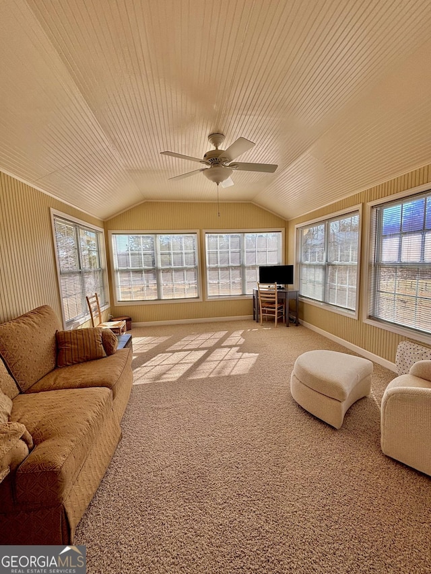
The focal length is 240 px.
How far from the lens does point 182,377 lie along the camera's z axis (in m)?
3.09

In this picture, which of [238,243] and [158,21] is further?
[238,243]

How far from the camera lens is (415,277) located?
279 centimetres

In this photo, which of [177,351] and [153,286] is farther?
[153,286]

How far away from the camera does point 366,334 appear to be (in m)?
3.48

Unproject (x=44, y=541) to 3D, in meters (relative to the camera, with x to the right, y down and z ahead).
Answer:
(-0.85, 1.27, 1.17)

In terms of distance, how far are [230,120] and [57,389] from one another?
3014 millimetres

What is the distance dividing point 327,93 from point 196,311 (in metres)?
4.55

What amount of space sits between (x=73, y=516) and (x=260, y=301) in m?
4.55

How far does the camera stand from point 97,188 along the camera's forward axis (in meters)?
3.66

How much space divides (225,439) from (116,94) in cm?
309

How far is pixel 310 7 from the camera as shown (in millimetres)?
1400

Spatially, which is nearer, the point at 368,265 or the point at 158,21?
the point at 158,21

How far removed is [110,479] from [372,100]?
3.70 meters

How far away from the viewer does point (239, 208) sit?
5609mm

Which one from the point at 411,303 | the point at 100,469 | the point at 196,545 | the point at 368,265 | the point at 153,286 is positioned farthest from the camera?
the point at 153,286

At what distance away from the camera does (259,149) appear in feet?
10.1

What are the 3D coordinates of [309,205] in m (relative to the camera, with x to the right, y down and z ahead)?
(1.85, -1.60, 4.62)

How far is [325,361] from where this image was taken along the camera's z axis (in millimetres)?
2402

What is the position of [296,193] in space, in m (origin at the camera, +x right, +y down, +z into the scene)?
(1.51, -1.74, 4.37)

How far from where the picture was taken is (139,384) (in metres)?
2.94

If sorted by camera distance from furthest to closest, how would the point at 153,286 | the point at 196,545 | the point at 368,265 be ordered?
1. the point at 153,286
2. the point at 368,265
3. the point at 196,545

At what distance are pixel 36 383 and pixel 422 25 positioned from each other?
3.78m
